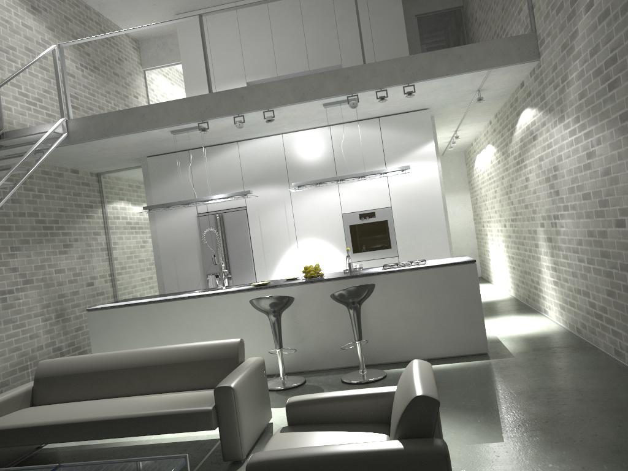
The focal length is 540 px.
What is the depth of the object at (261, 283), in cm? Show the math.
Endpoints: (251, 285), (270, 282)
Actual size ≈ 21.6 cm
Apparent size = √((270 - 251)² + (285 - 282)²) = 19 px
Distance from the camera = focal length × actual size / apparent size = 540 × 21.6 / 19 = 613.9 cm
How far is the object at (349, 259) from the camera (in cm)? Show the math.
Endpoints: (347, 247), (350, 272)
Actual size ≈ 30.1 cm
Apparent size = √((350 - 347)² + (272 - 247)²) = 25 px
Distance from the camera = focal length × actual size / apparent size = 540 × 30.1 / 25 = 650.2 cm
